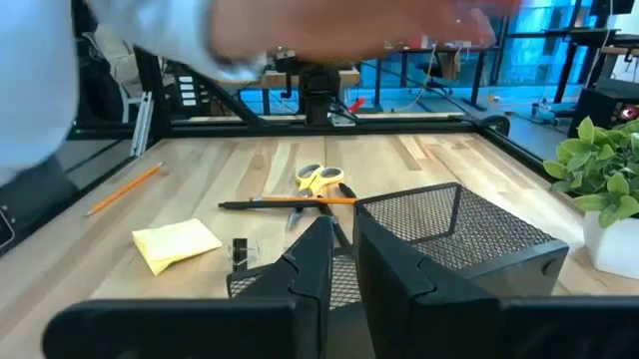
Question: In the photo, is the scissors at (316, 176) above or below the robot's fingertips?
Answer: The scissors at (316, 176) appears above the robot's fingertips in the photo.

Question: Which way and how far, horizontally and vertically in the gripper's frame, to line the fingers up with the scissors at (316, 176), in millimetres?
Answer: It's 15 mm to the left and 114 mm down in the gripper's frame.

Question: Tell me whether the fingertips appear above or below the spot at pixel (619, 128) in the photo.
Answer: The fingertips appear below the spot at pixel (619, 128) in the photo.

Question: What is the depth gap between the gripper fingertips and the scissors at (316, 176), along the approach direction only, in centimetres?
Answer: 36.9 cm forward.

